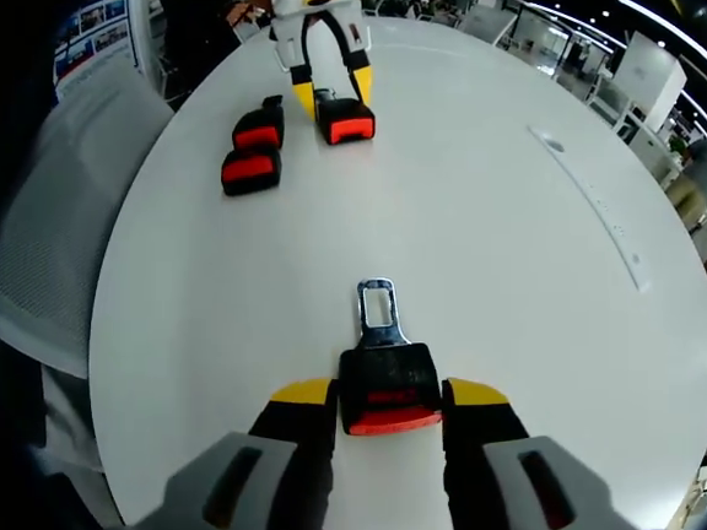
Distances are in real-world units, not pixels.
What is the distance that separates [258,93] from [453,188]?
1.090 ft

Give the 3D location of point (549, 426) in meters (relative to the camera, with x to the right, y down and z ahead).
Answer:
(0.130, 0.111, 0.113)

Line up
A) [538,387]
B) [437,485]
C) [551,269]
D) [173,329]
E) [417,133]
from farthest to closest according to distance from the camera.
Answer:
[417,133], [551,269], [173,329], [538,387], [437,485]

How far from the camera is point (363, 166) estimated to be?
0.738 feet

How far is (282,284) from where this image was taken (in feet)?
0.548

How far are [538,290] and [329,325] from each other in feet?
0.519

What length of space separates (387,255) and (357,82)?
0.635 ft

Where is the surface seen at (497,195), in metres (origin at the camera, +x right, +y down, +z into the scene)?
(0.135, -0.067, 0.212)

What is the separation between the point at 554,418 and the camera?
0.115 meters

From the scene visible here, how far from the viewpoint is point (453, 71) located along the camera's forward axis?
0.408m

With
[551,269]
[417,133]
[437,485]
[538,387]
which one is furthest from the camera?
[417,133]

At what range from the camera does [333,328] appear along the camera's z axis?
6.02 inches

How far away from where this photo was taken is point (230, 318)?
0.506 ft

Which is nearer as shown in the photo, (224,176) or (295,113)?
(224,176)

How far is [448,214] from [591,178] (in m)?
0.297

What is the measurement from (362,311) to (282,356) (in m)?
0.056

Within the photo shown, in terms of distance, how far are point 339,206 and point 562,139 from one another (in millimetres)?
422

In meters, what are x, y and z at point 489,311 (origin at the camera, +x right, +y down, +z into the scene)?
(0.091, 0.031, 0.157)

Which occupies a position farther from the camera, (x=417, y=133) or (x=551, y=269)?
(x=417, y=133)

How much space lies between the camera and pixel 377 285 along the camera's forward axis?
0.164 m

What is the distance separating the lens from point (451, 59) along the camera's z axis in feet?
1.550

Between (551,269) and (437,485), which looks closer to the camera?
(437,485)

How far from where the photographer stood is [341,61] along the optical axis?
40.2cm
